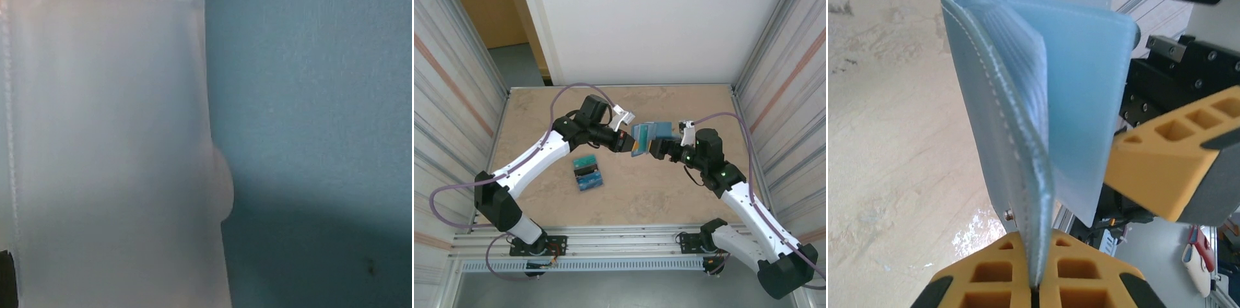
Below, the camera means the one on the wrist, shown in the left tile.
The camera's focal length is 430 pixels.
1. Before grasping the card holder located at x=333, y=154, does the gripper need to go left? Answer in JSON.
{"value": false}
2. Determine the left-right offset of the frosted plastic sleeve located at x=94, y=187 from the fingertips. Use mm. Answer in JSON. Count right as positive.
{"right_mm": -33}
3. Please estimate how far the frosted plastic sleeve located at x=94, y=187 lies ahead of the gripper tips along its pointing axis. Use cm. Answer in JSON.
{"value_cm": 2.0}
